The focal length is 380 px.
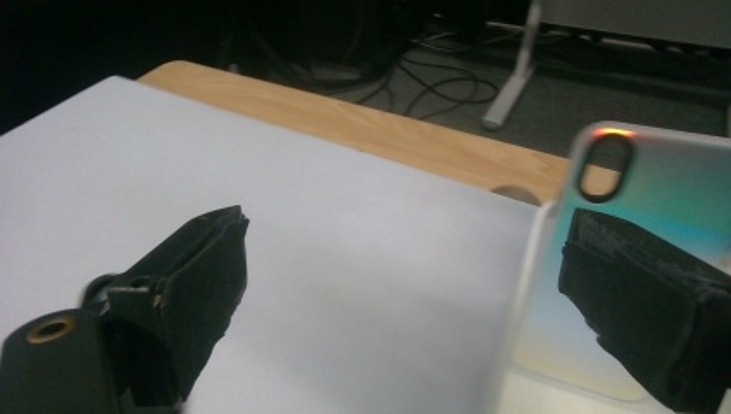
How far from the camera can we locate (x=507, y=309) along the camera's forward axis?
0.25 m

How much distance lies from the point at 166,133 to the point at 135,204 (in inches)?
4.26

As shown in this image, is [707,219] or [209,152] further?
[209,152]

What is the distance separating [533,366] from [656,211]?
0.11 metres

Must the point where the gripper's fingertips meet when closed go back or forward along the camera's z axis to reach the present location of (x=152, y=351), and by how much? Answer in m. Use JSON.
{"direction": "back", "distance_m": 0.057}

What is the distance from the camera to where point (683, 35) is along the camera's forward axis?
124.1cm

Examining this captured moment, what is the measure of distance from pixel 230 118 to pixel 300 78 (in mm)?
1161

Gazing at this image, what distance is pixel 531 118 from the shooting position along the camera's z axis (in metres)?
1.45

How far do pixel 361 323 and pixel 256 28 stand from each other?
57.34 inches

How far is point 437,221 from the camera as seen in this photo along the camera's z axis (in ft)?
1.02

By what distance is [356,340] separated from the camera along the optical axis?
0.25 m

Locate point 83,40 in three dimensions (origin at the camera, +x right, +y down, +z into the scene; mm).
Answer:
(-799, -470, 1057)

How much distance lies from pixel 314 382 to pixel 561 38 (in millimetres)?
2106

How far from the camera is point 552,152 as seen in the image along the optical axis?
130.8 centimetres

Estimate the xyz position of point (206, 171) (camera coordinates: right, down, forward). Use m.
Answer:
(-0.157, -0.034, 0.370)

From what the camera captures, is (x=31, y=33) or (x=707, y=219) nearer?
(x=707, y=219)

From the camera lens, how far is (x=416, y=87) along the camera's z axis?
1632mm

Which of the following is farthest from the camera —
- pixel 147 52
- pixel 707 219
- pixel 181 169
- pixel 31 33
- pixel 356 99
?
pixel 356 99

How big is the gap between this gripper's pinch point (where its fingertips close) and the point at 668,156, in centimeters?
12.8

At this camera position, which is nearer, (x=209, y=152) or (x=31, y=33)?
(x=209, y=152)

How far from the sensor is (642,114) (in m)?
1.41

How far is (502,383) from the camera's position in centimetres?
21.9

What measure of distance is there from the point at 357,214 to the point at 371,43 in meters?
1.40

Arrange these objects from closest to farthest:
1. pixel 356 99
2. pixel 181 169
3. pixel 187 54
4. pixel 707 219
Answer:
pixel 707 219 < pixel 181 169 < pixel 187 54 < pixel 356 99

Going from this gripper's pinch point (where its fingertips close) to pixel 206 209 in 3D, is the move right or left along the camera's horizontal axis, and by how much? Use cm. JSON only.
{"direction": "left", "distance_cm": 15.1}

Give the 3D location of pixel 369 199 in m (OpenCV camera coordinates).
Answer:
(0.004, -0.006, 0.331)

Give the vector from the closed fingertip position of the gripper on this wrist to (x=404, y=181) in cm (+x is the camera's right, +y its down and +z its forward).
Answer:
(2.7, -2.8, 23.1)
